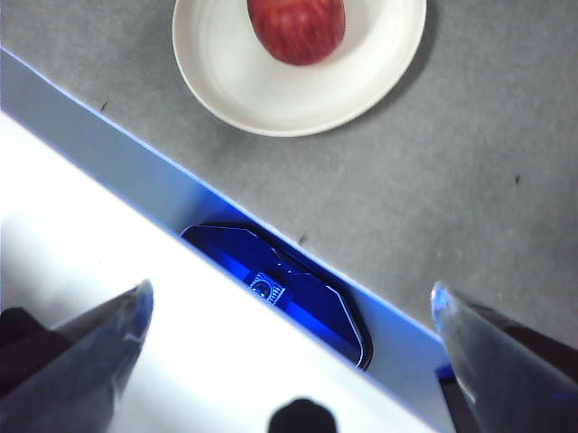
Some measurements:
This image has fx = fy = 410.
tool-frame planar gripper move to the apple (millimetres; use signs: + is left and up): -3, 89
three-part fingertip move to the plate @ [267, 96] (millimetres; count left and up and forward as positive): 23, 41, 240
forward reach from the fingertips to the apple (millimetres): 198
